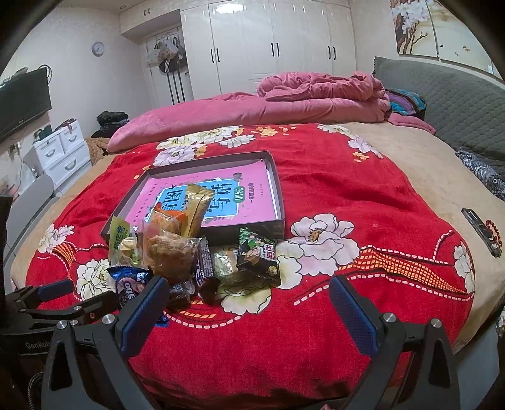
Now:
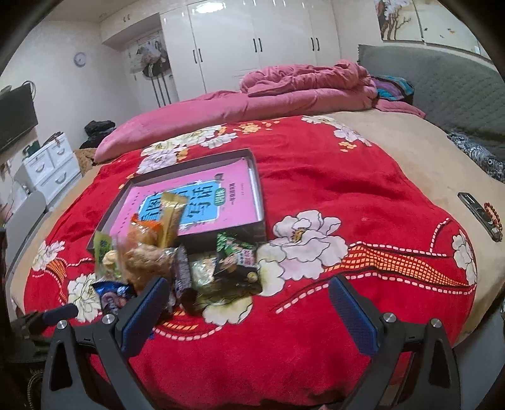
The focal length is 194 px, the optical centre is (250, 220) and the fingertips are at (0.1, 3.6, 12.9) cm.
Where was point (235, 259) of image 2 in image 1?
[258, 252]
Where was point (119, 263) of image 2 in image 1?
[139, 249]
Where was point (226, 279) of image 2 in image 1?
[249, 270]
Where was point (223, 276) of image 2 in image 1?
[246, 267]
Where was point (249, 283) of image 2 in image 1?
[269, 276]
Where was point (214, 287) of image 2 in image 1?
[235, 277]
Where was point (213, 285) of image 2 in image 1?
[234, 276]
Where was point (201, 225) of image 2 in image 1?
[220, 219]
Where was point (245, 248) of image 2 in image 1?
[267, 243]
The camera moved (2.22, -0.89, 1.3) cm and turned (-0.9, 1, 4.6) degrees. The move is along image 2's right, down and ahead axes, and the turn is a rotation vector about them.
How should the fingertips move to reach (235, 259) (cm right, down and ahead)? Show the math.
In image 1: (258, 252)
Lens distortion: small
Corrected for the turn = (258, 252) rotated by (0.9, -1, -4.6) degrees = (257, 248)
Shift in x = 257 - 235 = 22 px
Pixels from centre = 257 - 250 = 7 px
Depth = (focal length · move right - pixels from centre · move ahead) / shift = (194 · 2.22 - 7 · 1.3) / 22 = (430.68 - 9.1) / 22 = 421.58 / 22 = 19.2 cm
Right of the camera = (x - centre x) · depth / focal length = (235 - 250) · 19.2 / 194 = -1.5 cm
Down from the camera = (y - centre y) · depth / focal length = (259 - 220) · 19.2 / 194 = 3.9 cm
From the fingertips = (right, down, depth) - fingertips = (-1.5, 3.9, 19.2) - (0.1, 3.6, 12.9) = (-1.6, 0.3, 6.3) cm
If I closed now, would that point be between the fingertips? no
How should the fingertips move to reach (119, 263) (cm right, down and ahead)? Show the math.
In image 1: (139, 249)
Lens distortion: too large to triangulate
Depth ≈ 20.9 cm
Right of the camera ≈ -17.3 cm
Down from the camera ≈ 5.6 cm
From the fingertips = (right, down, depth) - fingertips = (-17.3, 5.6, 20.9) - (0.1, 3.6, 12.9) = (-17.4, 2.0, 8.0) cm
If I closed now, would that point be between the fingertips? no
